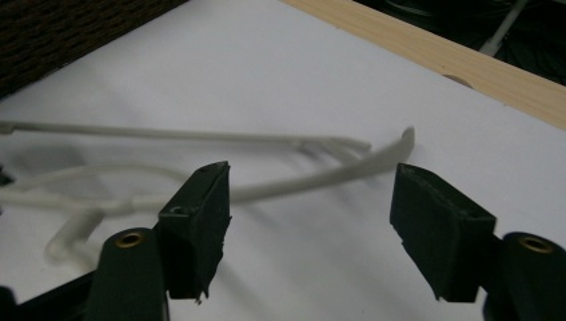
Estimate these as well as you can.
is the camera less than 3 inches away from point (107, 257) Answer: yes
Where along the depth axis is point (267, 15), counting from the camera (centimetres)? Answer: about 37.8 centimetres
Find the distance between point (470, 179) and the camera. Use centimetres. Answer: about 24.1 centimetres
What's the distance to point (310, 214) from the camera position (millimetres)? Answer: about 227 millimetres
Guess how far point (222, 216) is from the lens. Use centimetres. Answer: about 8.8 centimetres
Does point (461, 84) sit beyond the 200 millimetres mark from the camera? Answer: yes
